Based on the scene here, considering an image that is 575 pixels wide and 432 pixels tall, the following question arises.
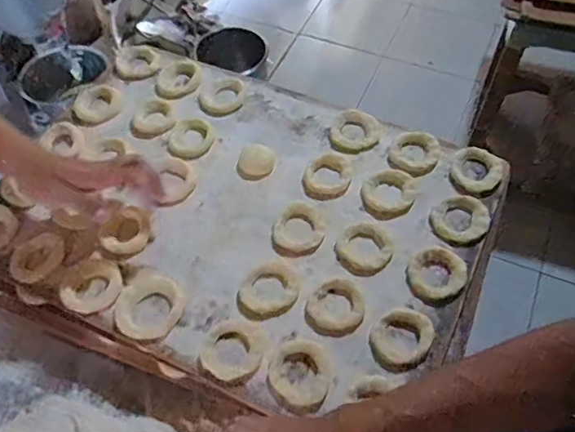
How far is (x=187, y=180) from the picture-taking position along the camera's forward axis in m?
0.69

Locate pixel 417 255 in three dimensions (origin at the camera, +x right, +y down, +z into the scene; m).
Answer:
(0.151, 0.045, 0.610)

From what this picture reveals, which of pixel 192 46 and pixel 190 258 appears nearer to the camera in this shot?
pixel 190 258

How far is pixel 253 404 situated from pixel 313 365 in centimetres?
7.4

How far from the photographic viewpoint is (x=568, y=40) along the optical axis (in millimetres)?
1274

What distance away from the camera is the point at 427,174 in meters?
0.67

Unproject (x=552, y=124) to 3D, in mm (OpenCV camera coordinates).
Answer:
(767, -264, 1523)

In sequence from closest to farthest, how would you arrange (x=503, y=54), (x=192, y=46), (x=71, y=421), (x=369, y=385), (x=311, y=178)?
1. (x=369, y=385)
2. (x=71, y=421)
3. (x=311, y=178)
4. (x=503, y=54)
5. (x=192, y=46)

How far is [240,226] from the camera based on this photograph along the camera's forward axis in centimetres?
64.9

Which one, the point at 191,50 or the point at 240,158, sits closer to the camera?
the point at 240,158

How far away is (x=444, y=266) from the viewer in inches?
23.92

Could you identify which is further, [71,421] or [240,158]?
[240,158]

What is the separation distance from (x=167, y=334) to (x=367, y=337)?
21.5 centimetres

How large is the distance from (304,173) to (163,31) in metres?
1.59

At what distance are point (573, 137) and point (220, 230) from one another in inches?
51.21

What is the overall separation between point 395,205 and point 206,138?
0.887 feet

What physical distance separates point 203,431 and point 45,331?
0.23 metres

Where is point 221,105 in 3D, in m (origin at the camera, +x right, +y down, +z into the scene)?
(-0.094, -0.157, 0.761)

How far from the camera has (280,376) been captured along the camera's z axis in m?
0.54

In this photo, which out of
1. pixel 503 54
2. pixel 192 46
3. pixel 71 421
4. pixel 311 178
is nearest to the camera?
pixel 71 421

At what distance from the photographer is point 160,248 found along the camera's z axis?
630mm

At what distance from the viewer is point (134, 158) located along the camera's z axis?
617 millimetres

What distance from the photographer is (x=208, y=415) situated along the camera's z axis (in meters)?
0.57
